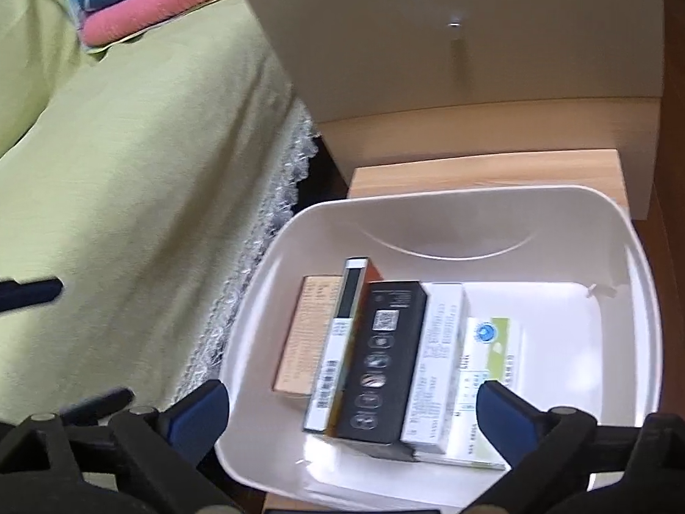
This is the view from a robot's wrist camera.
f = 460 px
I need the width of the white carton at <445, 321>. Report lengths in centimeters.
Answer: Around 3.0cm, I'd say.
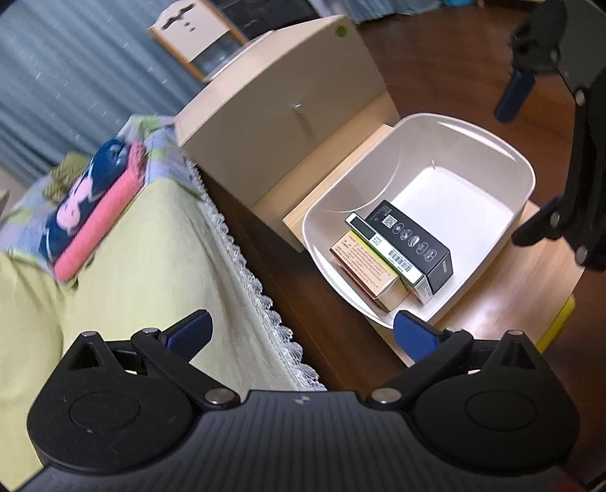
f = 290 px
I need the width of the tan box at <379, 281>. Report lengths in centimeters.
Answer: Around 4.4cm, I'd say.
